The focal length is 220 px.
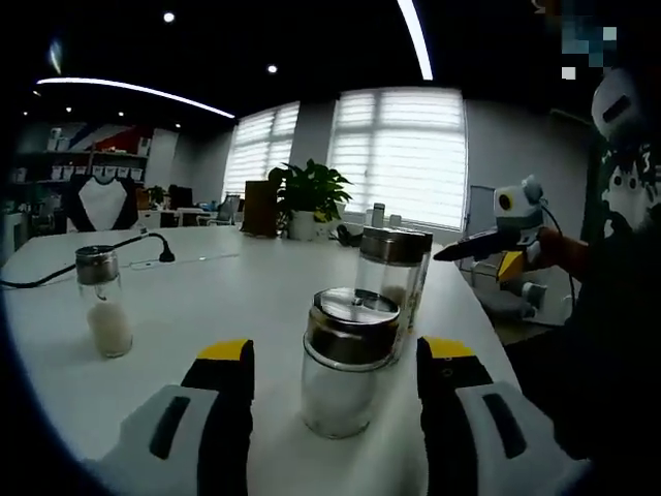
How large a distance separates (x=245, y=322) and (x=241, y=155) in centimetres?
414.0

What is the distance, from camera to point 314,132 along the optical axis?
2.723 metres

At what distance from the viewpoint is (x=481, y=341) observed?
0.212m

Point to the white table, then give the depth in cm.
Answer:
(248, 300), 27.4 cm

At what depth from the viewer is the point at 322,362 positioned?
8.8 cm

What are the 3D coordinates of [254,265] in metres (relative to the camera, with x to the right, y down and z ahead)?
(-0.182, 0.042, 0.449)

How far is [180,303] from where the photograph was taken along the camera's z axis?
0.709 feet

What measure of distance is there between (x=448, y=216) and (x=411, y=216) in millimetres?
423

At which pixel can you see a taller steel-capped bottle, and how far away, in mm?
(390,271), 157 mm

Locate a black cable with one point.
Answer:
[125,244]

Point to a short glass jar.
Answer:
(345, 364)

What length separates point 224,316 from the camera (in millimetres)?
217

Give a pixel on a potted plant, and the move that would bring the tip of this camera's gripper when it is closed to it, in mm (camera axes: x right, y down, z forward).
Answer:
(307,196), offset (-128, -259, 782)

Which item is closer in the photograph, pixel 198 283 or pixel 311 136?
pixel 198 283

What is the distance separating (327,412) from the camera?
3.65 inches

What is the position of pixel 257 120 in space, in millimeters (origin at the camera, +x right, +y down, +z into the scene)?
(-1484, -2321, 3343)

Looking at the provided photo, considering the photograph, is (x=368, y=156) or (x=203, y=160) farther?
(x=203, y=160)

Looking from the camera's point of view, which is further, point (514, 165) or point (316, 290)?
point (514, 165)

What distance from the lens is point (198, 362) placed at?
70 mm

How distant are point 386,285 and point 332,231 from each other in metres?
0.910

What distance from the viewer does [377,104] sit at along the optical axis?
7.692 ft

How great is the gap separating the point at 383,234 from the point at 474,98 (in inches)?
112.40
